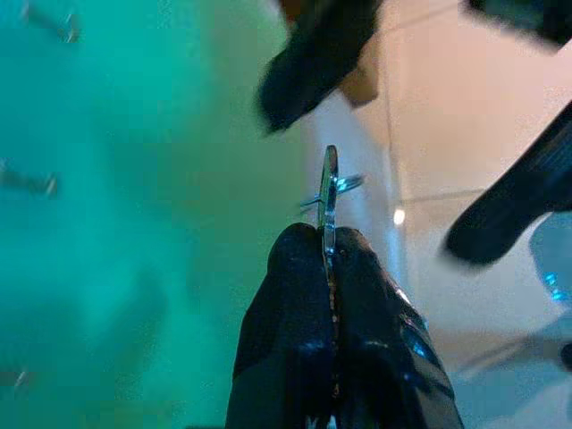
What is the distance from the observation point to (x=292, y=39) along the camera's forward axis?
11.9 cm

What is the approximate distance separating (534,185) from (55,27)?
0.787 ft

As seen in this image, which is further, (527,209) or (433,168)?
(433,168)

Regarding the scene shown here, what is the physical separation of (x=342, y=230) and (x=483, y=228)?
0.052 metres

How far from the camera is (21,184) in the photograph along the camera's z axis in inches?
6.77

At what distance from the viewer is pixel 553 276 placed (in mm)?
811

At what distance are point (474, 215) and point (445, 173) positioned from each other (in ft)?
2.927

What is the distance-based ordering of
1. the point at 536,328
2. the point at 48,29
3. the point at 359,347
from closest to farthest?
the point at 359,347, the point at 48,29, the point at 536,328

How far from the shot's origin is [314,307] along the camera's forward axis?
0.064 m

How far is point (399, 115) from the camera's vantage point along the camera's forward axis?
1015mm

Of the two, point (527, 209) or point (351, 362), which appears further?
point (527, 209)

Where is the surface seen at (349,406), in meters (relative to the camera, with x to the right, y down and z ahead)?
(0.010, 0.032, 0.062)

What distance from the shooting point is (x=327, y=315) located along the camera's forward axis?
0.063 m

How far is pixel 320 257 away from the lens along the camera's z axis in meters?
0.077

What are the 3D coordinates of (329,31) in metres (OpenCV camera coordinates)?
(0.013, -0.059, 0.115)

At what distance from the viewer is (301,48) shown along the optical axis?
11.7 centimetres

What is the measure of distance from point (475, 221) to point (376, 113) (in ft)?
3.288

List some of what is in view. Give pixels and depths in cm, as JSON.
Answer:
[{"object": "keys", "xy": [329, 192], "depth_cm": 9.3}]
